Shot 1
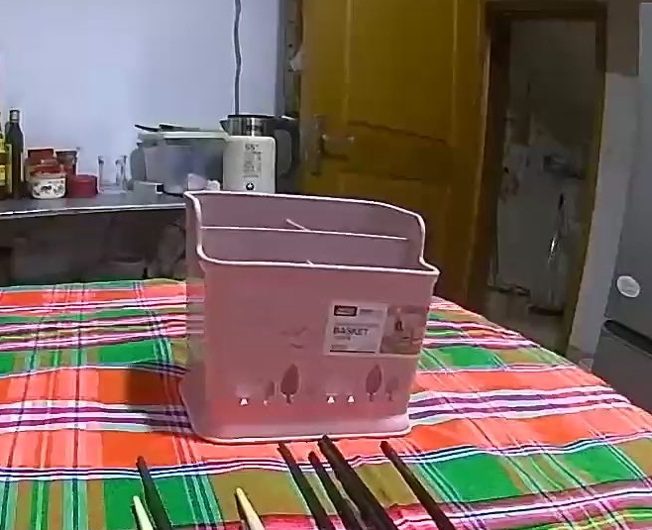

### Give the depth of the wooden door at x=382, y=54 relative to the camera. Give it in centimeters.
Approx. 197 centimeters

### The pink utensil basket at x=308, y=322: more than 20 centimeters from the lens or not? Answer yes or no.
Yes

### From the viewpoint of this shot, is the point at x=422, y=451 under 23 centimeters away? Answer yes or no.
No

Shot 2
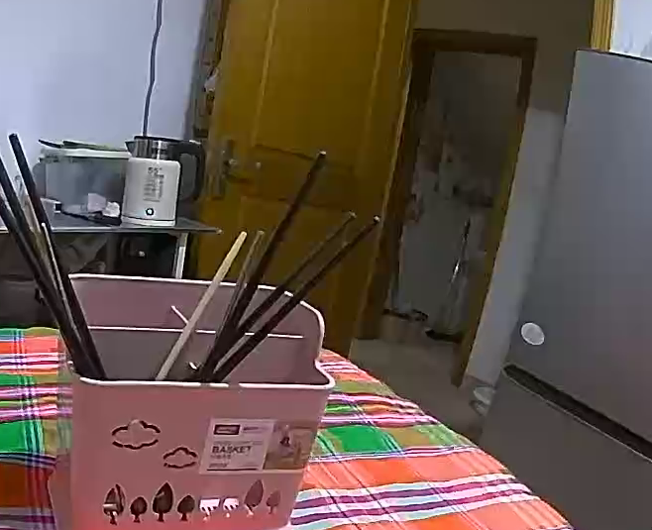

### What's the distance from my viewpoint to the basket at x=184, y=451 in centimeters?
Approx. 30 centimeters

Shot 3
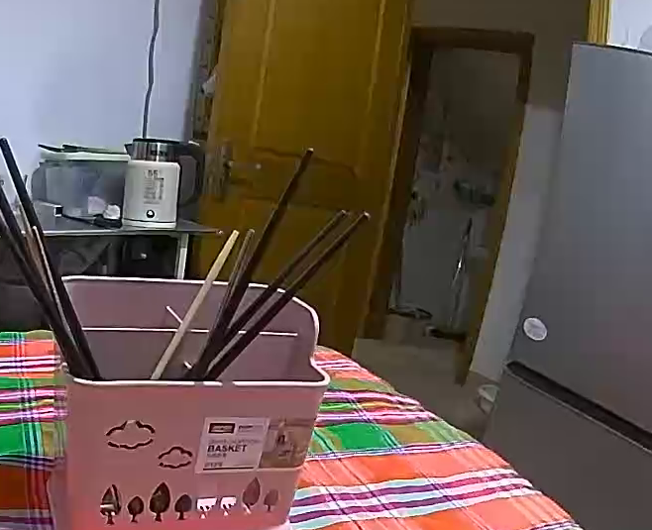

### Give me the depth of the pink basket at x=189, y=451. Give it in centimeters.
Approx. 31 centimeters

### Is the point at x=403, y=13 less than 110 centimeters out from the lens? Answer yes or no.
No

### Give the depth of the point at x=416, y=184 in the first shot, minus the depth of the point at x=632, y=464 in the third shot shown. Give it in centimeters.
105 centimeters

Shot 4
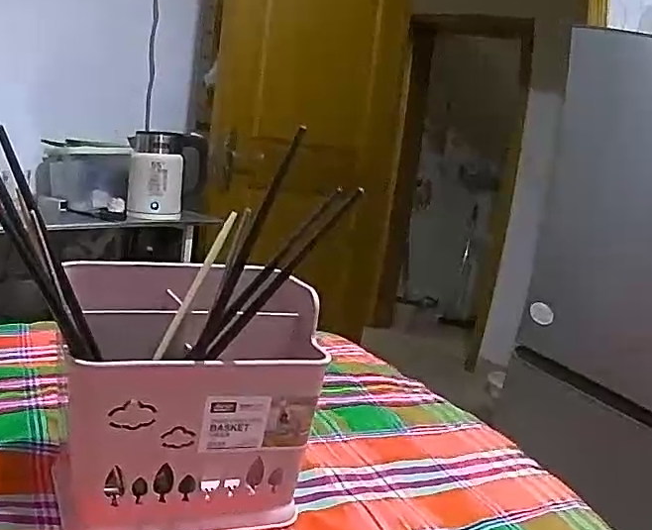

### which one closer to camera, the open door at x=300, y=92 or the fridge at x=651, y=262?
The fridge

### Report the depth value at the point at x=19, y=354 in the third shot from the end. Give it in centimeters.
Approx. 57 centimeters

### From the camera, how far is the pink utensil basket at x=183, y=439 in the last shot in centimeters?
Approx. 31 centimeters

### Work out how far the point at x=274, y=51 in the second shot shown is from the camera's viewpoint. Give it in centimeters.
Approx. 185 centimeters

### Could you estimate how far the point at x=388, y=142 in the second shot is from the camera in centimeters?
Approx. 235 centimeters

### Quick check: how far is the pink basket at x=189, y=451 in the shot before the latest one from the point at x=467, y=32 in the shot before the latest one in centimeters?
Approx. 355 centimeters

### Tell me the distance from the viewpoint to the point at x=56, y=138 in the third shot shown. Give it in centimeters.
Approx. 175 centimeters

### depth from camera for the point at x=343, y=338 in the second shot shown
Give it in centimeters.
Approx. 246 centimeters

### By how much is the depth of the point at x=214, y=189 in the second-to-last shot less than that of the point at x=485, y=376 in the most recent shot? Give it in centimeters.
145 centimeters

